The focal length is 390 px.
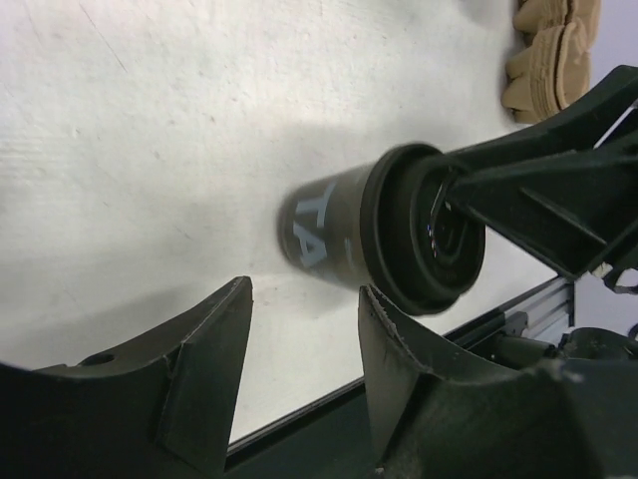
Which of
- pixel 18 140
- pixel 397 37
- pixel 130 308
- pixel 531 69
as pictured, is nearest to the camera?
pixel 18 140

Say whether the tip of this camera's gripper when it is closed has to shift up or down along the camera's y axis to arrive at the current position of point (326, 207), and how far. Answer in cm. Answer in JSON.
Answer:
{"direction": "up", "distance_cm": 3.7}

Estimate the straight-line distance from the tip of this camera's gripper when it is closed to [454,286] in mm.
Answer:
83

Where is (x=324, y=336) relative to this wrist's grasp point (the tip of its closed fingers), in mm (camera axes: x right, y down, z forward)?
(11, 51, 138)

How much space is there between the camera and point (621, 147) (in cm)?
17.6

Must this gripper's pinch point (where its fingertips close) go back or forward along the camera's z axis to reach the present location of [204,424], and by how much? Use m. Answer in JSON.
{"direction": "back", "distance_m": 0.057}

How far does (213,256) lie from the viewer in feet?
0.74

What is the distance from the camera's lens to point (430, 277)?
17.8 cm

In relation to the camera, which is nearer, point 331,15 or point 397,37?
point 331,15

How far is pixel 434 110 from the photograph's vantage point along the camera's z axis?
375 millimetres

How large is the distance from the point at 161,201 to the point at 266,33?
0.13m

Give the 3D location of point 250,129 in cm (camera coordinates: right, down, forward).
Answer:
(-4.1, -7.0, 24.0)

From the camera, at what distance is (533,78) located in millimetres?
427

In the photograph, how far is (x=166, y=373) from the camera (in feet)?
0.23

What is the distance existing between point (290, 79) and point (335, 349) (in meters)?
0.20

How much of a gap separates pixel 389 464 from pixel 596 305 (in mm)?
733

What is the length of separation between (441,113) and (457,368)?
36.1 cm

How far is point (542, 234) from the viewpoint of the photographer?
0.653ft

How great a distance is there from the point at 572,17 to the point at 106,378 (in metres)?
0.57

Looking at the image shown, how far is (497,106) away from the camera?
0.47 m

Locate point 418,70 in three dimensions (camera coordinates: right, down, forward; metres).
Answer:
(0.092, -0.158, 0.356)

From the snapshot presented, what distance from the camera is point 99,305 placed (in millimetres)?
187

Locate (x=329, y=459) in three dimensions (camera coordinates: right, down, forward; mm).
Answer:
(9, 162, 293)

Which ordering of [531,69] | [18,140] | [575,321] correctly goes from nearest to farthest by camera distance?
[18,140], [531,69], [575,321]

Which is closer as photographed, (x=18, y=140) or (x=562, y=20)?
(x=18, y=140)

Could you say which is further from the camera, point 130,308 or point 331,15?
point 331,15

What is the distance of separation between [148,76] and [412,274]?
165mm
